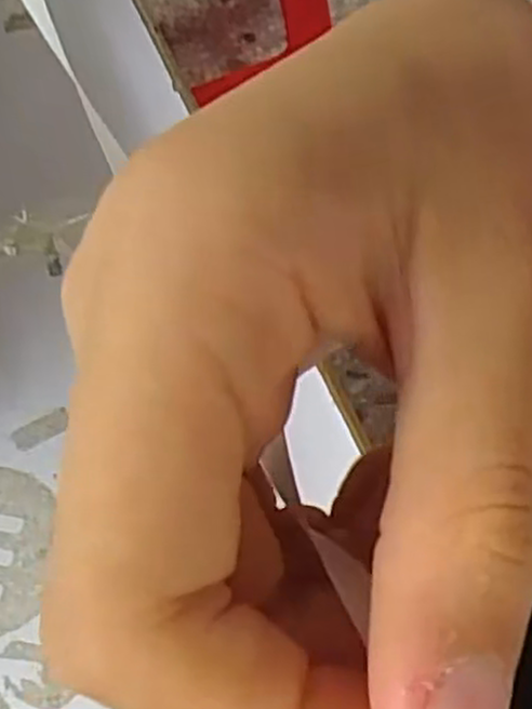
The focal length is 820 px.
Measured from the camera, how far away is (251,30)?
1.26 meters

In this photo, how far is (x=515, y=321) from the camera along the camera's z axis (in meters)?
0.09

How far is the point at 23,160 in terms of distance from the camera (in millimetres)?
327

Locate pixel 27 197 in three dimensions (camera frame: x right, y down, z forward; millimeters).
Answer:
(-85, -55, 317)

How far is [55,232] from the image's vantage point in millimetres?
308

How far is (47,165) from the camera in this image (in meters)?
0.32

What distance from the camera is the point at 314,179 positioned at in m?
0.08

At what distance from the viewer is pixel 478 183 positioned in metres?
0.10

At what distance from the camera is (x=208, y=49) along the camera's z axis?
1.25 meters

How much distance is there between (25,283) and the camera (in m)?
0.31
